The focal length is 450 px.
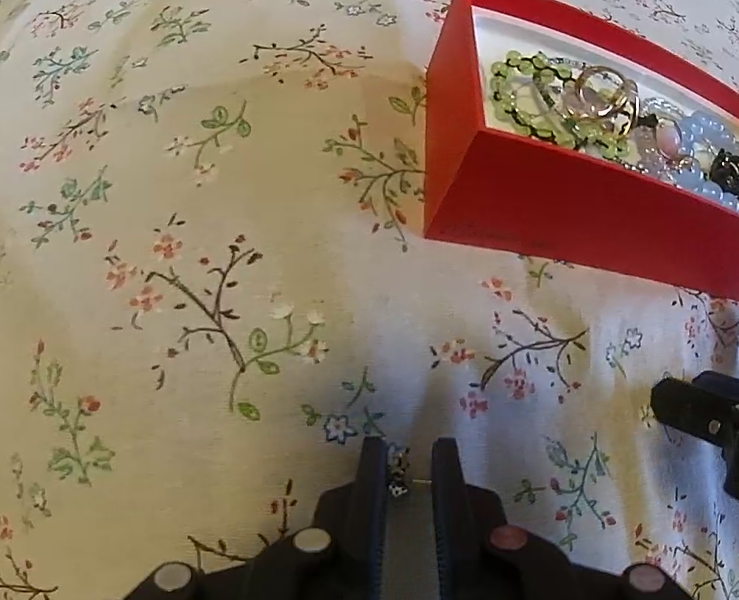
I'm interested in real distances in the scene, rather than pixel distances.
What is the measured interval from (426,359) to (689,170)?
128 millimetres

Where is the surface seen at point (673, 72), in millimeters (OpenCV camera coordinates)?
(138, -112, 158)

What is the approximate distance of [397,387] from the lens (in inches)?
5.29

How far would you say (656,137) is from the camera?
0.449 ft

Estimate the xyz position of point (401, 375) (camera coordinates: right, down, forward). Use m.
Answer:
(0.010, 0.023, 0.136)

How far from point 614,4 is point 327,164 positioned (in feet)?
0.92

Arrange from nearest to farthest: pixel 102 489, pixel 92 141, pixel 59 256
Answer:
pixel 102 489, pixel 59 256, pixel 92 141

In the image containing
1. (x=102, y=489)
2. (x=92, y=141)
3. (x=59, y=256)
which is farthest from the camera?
(x=92, y=141)

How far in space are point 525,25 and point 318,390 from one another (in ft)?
0.53

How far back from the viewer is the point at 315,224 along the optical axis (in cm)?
15.2

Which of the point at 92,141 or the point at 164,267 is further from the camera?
the point at 92,141

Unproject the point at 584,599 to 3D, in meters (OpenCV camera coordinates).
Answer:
(0.036, 0.051, 0.059)

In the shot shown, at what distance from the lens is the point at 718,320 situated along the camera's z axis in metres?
0.17

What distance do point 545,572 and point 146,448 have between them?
0.372ft

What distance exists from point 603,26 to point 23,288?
254 mm

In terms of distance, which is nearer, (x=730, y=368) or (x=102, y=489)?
(x=102, y=489)

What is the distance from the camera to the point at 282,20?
0.626 ft

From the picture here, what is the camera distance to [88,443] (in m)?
0.12

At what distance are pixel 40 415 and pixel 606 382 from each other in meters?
0.20

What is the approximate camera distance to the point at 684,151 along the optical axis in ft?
0.47

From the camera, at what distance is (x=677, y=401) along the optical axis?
133mm

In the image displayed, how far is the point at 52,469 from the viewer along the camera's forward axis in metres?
0.12
